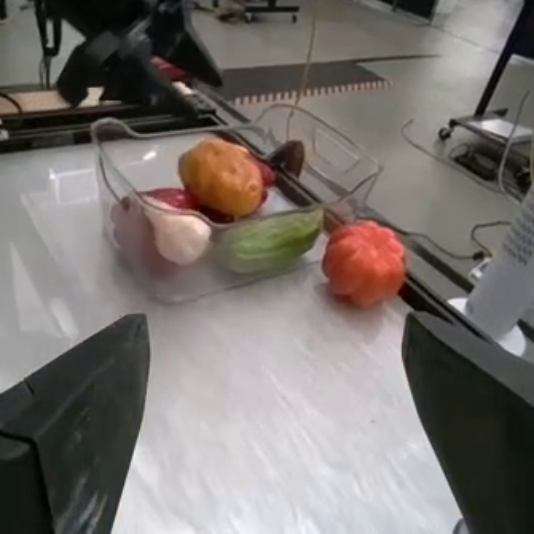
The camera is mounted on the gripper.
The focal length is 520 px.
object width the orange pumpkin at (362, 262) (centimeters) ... 7.6
